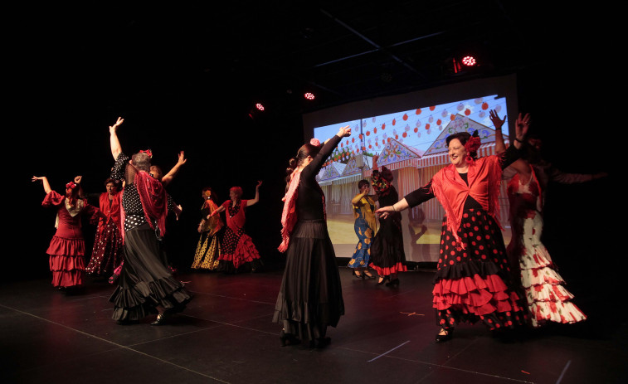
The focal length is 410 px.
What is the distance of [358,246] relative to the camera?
682cm

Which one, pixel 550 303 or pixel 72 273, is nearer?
pixel 550 303

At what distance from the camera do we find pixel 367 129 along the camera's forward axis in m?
8.32

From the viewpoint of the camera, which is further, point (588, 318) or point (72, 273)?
point (72, 273)

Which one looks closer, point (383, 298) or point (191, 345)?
point (191, 345)

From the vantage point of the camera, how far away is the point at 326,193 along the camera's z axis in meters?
8.90

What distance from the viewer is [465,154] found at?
3.09 m

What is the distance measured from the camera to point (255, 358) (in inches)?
110

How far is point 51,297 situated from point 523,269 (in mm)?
5832

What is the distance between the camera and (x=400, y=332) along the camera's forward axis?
3.38 meters

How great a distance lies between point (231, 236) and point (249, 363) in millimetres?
5679

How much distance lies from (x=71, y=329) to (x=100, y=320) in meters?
0.37

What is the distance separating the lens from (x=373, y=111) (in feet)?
27.2

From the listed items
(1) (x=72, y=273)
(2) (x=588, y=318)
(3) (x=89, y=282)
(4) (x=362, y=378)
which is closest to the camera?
(4) (x=362, y=378)

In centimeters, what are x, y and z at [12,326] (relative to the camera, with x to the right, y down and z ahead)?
(-290, 129, 393)

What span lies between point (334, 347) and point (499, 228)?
154 centimetres

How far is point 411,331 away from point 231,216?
5.47m

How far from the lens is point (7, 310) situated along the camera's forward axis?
4719 millimetres

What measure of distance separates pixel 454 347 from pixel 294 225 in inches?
56.9

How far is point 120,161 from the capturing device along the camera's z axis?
3734 mm

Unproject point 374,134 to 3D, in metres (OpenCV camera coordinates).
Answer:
(1.21, -1.15, 8.18)

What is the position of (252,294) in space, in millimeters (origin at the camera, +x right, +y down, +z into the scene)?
(-839, 1394, 5586)

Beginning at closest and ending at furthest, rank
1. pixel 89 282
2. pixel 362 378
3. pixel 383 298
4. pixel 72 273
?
pixel 362 378, pixel 383 298, pixel 72 273, pixel 89 282
